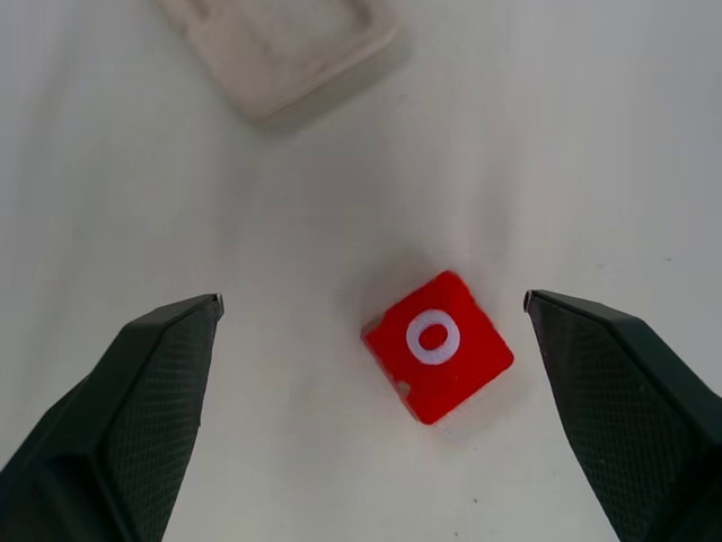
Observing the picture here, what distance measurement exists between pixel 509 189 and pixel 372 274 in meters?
0.06

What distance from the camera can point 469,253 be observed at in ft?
0.49

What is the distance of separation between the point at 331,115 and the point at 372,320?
0.07 m

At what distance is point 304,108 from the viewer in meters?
0.15

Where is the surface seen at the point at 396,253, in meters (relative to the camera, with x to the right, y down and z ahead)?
(0.014, -0.006, 0.147)

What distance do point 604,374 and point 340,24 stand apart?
0.14 m

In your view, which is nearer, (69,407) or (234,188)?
(69,407)

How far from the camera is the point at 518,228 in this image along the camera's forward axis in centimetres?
14.7

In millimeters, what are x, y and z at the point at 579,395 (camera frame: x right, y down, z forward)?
(42, 23, 82)

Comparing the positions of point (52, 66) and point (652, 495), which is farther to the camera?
point (52, 66)

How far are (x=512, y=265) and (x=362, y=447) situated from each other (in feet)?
0.25

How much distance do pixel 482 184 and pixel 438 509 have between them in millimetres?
105

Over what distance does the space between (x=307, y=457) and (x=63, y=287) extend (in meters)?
0.10

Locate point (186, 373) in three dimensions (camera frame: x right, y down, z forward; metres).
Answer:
(-0.031, 0.019, 0.081)

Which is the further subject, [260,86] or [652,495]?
[260,86]

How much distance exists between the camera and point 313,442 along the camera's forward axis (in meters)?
0.14

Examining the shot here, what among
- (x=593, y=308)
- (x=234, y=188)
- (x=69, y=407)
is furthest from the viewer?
(x=234, y=188)

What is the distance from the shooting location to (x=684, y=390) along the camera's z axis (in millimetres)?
61

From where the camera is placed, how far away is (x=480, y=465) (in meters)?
0.14

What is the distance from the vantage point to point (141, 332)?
2.89 inches

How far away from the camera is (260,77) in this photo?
150 millimetres

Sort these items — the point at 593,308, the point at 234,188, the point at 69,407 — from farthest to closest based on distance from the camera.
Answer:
the point at 234,188
the point at 593,308
the point at 69,407

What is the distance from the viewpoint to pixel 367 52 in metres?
0.15
